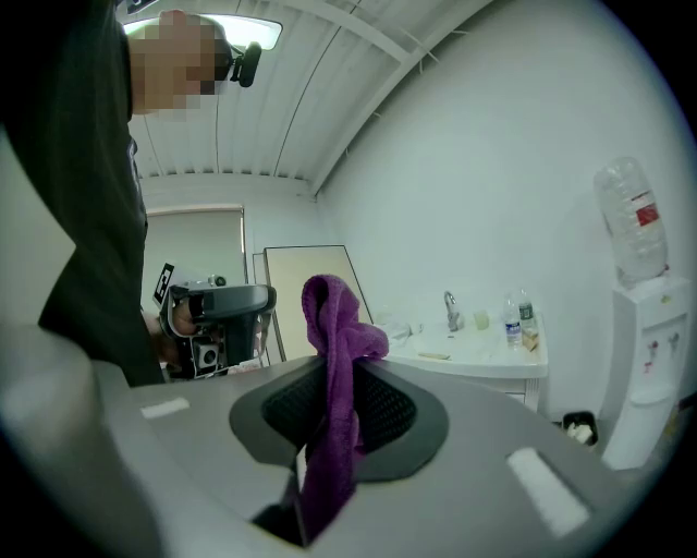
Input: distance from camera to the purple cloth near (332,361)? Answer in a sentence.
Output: From the lens, the purple cloth near (332,361) is about 0.09m away.
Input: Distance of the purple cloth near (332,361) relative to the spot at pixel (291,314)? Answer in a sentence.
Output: The direct distance between the spot at pixel (291,314) and the purple cloth near (332,361) works out to 1.34m.
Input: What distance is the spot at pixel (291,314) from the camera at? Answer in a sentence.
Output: The spot at pixel (291,314) has a depth from the camera of 1.32m.
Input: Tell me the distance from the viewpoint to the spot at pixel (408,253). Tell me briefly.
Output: The depth of the spot at pixel (408,253) is 1.21m.
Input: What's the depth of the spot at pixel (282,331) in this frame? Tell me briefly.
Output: The depth of the spot at pixel (282,331) is 1.22m.
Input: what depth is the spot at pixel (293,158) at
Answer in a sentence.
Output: Looking through the camera, the spot at pixel (293,158) is about 1.67m away.
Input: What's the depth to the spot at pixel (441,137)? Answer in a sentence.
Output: The estimated depth of the spot at pixel (441,137) from the camera is 0.84m.
